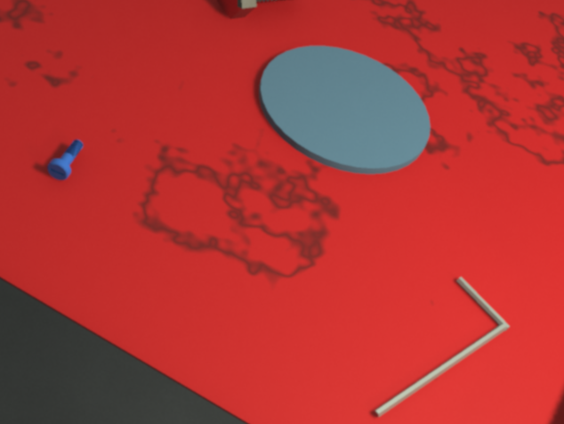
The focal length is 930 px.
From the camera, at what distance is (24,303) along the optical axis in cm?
33.5

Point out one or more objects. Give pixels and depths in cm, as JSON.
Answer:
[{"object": "hex key", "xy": [453, 359], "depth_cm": 38.1}, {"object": "coaster", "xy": [344, 110], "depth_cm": 46.8}]

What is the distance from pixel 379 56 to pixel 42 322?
261mm

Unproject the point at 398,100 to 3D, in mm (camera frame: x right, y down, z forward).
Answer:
(61, -58, 485)

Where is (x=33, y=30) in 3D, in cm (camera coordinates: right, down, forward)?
(-12.1, -8.8, 45.2)

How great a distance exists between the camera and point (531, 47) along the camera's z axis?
56.1cm

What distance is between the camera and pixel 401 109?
481 mm

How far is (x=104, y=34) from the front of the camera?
0.464 metres

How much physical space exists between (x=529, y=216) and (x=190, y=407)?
214 millimetres

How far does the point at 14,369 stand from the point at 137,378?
42 mm

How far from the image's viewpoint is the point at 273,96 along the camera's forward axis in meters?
0.460

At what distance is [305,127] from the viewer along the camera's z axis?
45.1 centimetres

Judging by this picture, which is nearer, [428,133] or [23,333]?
[23,333]

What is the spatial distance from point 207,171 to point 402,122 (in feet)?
0.369

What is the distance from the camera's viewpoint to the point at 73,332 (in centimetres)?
33.2

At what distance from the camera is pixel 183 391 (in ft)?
1.075
